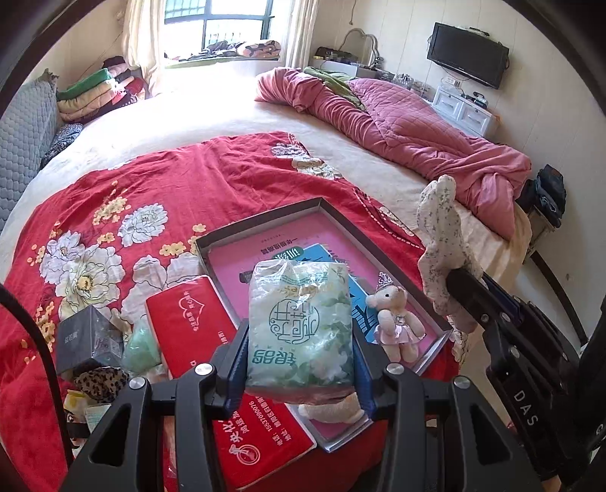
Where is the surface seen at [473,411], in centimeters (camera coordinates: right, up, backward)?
(5.8, -4.9, -5.0)

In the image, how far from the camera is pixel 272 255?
33.0 cm

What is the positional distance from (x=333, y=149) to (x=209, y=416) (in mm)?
696

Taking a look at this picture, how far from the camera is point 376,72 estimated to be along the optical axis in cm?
186.3

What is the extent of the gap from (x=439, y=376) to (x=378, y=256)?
198mm

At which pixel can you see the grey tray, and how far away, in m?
(264,217), 0.349 m

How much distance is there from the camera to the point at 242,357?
9.0 centimetres

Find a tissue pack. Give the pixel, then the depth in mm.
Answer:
(299, 325), 103 mm

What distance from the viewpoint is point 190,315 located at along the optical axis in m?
0.176

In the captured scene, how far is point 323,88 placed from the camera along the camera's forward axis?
758 millimetres

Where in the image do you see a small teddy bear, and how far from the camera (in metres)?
(396, 321), 0.257 metres

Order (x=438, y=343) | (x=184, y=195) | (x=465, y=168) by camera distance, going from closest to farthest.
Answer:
(x=438, y=343), (x=184, y=195), (x=465, y=168)

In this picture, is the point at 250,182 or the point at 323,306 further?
the point at 250,182

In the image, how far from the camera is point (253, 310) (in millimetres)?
109

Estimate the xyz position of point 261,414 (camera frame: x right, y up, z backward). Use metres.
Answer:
(-0.028, -0.106, -0.138)

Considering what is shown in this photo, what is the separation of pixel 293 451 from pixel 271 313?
10.9 centimetres

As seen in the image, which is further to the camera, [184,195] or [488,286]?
[184,195]

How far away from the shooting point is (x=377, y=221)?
40.4 cm

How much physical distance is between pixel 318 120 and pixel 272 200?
615 millimetres

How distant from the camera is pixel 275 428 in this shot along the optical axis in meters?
0.133
